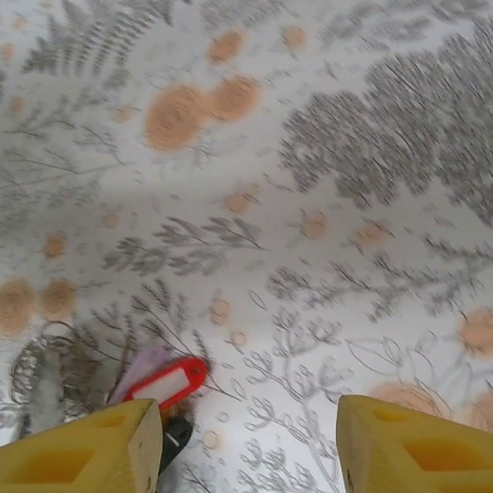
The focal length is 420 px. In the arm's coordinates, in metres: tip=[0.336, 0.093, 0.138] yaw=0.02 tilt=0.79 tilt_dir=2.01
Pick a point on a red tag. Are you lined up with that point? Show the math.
Red tag: pixel (179, 379)
Spot straight below the gripper: (343, 388)
Gap right in the picture ≈ -0.085 m
Gap up in the picture ≈ 0.005 m
Picture right, in the arm's axes = (cos(yaw), sin(yaw)) = (cos(0.02), sin(0.02)) = (1.000, 0.020)
Picture up, in the arm's axes = (-sin(yaw), cos(yaw)) = (-0.020, 1.000)
Move = gap right × picture right + gap up × picture up = -0.085 × (1.000, 0.020) + 0.005 × (-0.020, 1.000) = (-0.085, 0.003) m
Goal = tip + move = (0.336, 0.093) + (-0.085, 0.003) = (0.251, 0.096) m
Length of the move = √((-0.085)² + 0.003²) = 0.085 m
Lined up (within 0.02 m)? 0.085 ≥ 0.02, so no
